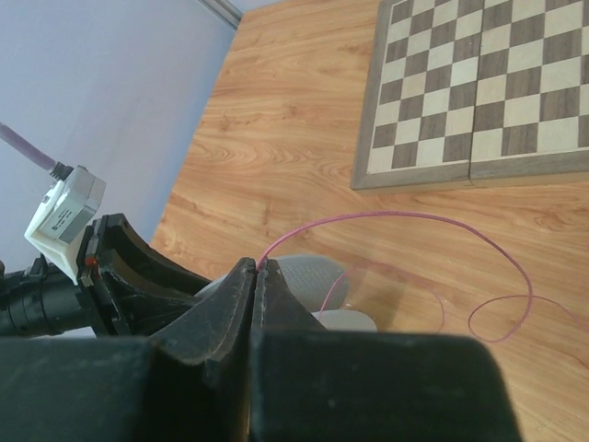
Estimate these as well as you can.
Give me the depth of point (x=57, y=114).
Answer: It's roughly 69.4cm from the lens.
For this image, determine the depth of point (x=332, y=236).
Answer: It's roughly 52.7cm from the lens.
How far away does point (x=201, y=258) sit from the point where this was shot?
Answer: 70.3cm from the camera.
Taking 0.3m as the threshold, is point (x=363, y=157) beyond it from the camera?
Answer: yes
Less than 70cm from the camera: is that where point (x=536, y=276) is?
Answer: yes
